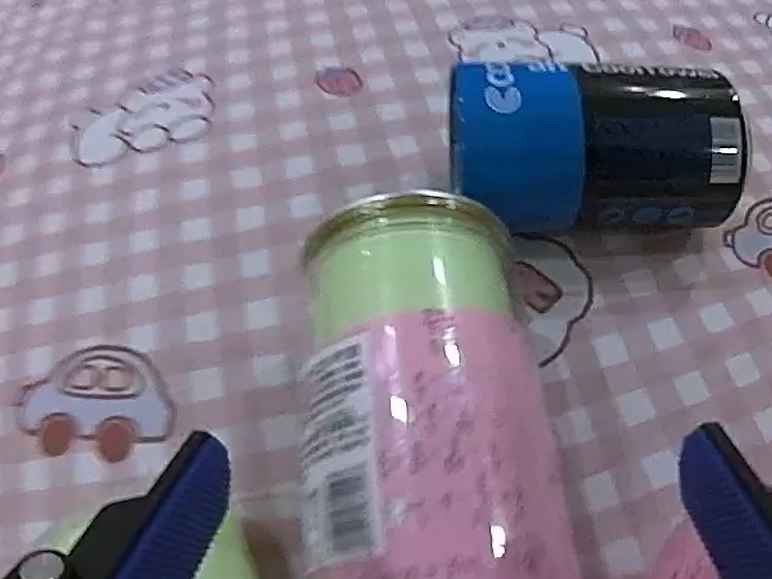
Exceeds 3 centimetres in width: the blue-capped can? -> Yes.
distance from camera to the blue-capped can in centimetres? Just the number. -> 21.0
